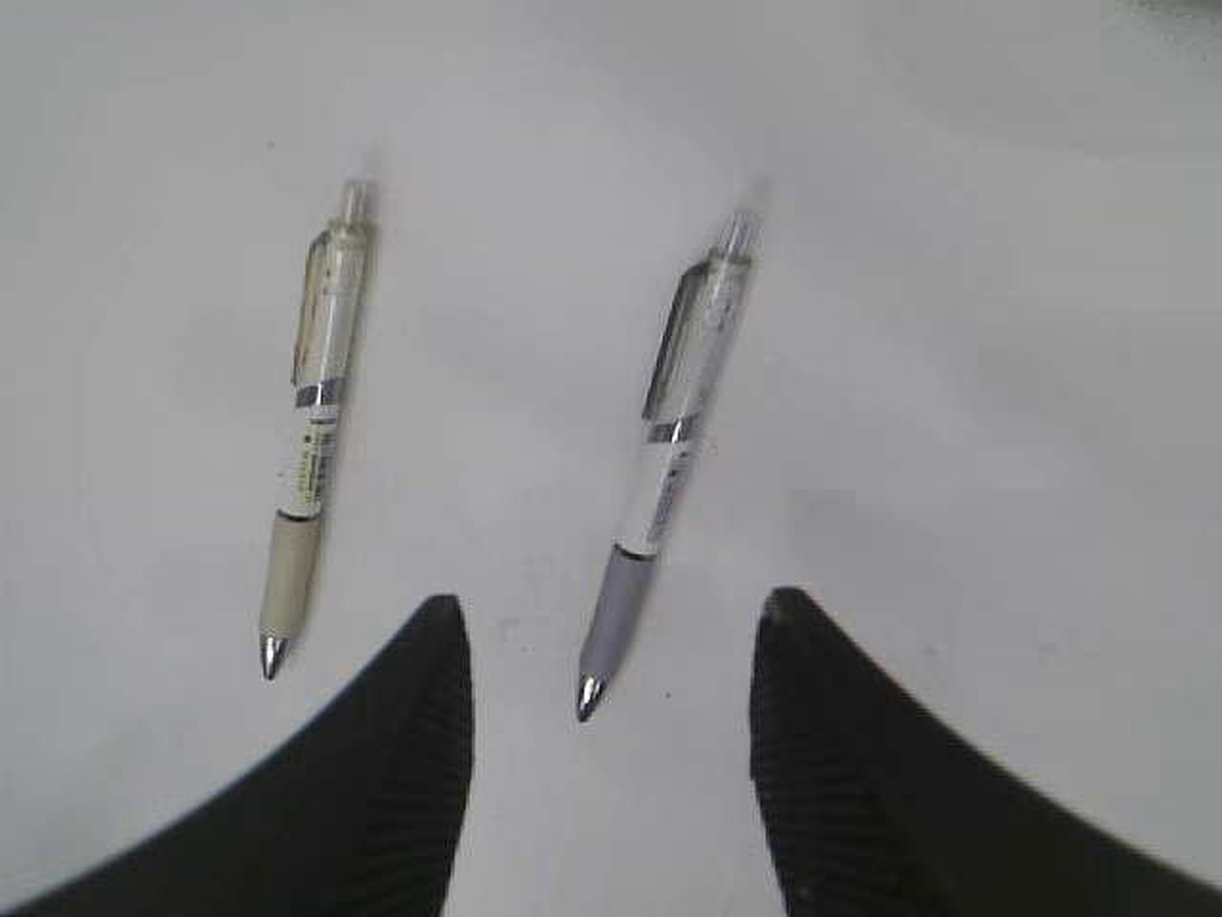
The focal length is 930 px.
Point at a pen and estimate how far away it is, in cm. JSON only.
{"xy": [701, 310], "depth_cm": 23.5}
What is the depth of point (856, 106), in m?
0.228
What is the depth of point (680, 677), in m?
0.266
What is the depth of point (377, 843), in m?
0.078
